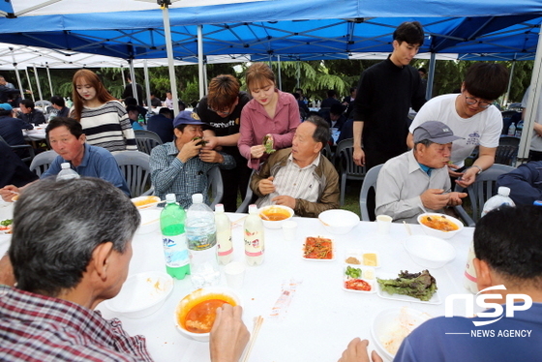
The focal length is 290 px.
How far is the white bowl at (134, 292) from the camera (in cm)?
137.8
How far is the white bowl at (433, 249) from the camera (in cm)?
162.4
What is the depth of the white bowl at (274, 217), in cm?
208.8
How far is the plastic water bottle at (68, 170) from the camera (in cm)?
230.1
